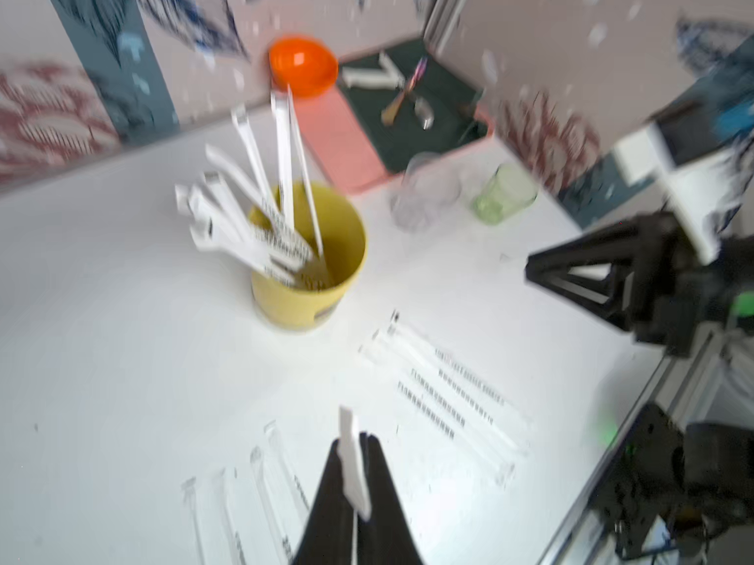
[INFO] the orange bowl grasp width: 11.3 centimetres.
